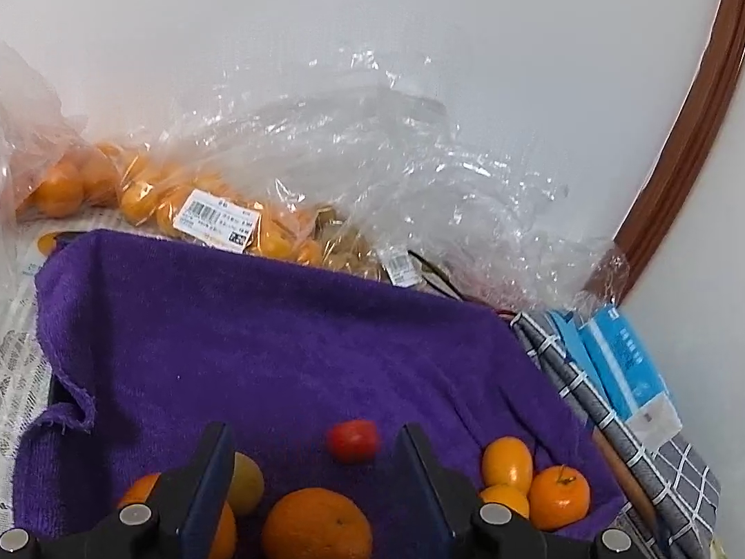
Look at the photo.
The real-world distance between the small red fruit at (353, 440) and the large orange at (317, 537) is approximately 6.7 cm.
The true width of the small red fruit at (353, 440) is 2.6 cm.
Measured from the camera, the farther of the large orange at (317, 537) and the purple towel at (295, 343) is the purple towel.
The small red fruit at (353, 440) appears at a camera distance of 19.6 cm.
